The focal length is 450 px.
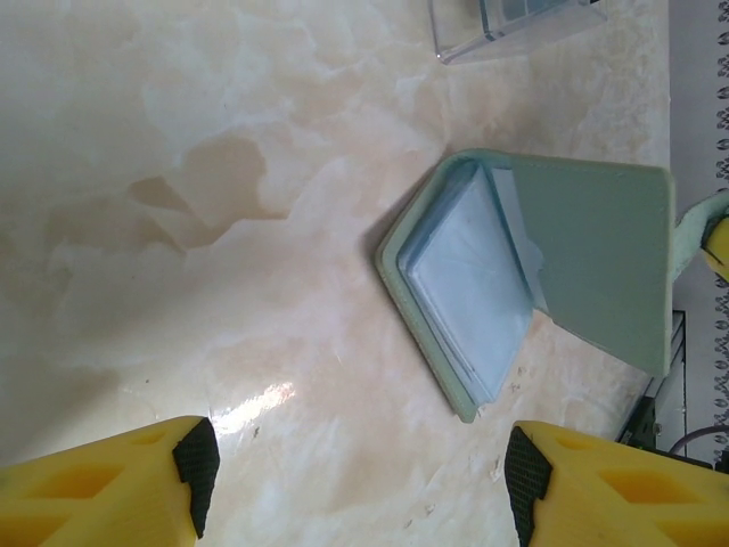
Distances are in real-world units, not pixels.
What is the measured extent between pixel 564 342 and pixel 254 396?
0.247 metres

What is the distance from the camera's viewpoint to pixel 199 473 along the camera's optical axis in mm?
86

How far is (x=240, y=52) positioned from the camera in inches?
4.98

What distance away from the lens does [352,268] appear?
16.2cm

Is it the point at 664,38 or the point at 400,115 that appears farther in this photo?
the point at 664,38

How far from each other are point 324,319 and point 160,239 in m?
0.061

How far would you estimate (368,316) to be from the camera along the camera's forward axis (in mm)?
169

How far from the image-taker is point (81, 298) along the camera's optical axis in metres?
0.101

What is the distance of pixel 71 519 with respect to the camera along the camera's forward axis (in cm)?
5.6

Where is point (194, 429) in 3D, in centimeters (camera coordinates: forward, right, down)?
(8.3, -3.0, 2.8)

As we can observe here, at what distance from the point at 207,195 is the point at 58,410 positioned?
6.2 cm

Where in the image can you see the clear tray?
(513, 29)

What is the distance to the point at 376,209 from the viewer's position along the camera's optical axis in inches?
6.66

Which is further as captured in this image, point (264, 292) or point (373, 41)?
point (373, 41)

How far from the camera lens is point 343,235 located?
158 mm

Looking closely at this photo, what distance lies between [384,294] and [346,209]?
3.8 cm

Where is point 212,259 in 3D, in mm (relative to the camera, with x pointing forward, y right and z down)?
(123, -40, -5)

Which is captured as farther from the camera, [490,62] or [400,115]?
[490,62]
